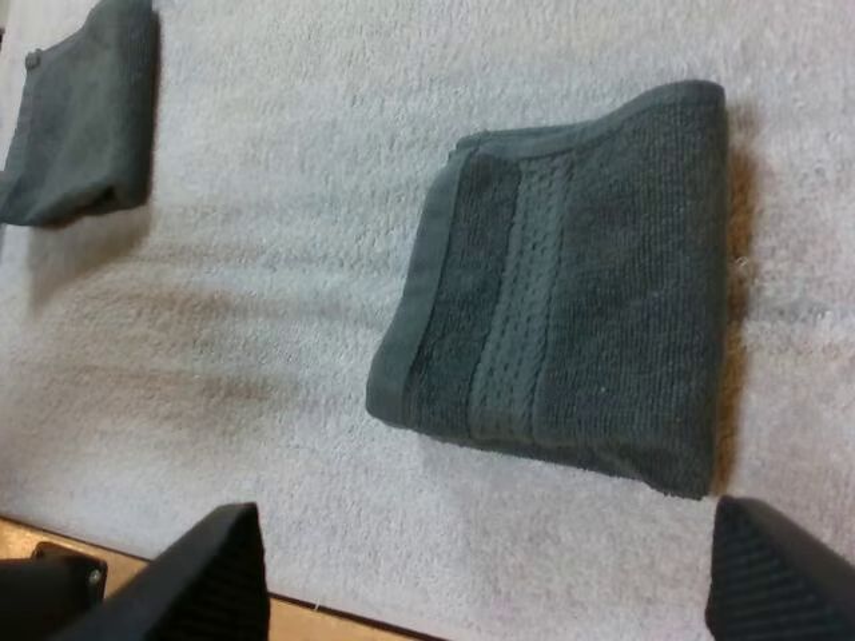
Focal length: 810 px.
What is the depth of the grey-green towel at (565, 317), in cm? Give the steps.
Physical span ≈ 14.5 cm
Edges: (533, 457), (614, 111)
Apparent span = √((614 − 533)² + (457 − 111)²) = 355 px
Depth = focal length × physical span / apparent span = 810 × 14.5 / 355 = 33.1 cm
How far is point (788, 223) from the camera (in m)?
0.31
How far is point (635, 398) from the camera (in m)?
0.29
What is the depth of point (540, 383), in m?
0.32
